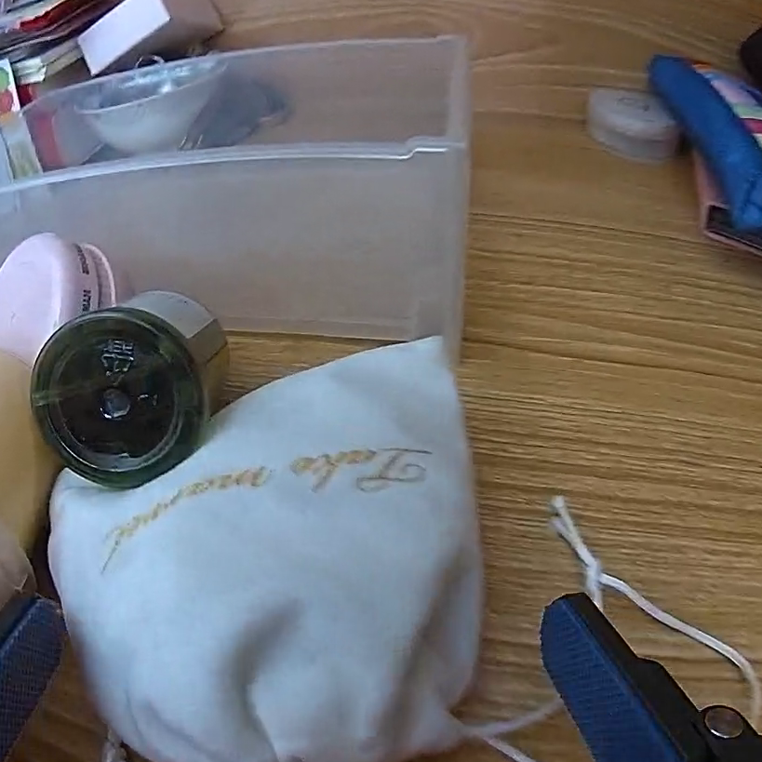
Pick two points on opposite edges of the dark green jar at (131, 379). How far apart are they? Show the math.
Actual size ≈ 3.8 cm
Endpoints: (97, 310), (174, 466)
Size in pixels = √((174 - 97)² + (466 - 310)²) = 174 px
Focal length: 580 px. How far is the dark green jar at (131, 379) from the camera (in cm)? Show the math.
Distance from the camera = focal length · actual size / size in pixels = 580 · 3.8 / 174 = 12.7 cm
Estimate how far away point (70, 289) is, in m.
0.16
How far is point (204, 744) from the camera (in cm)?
8.8
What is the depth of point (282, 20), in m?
0.33
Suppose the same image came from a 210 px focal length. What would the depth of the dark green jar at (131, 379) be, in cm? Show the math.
Distance from the camera = focal length · actual size / size in pixels = 210 · 3.8 / 174 = 4.6 cm
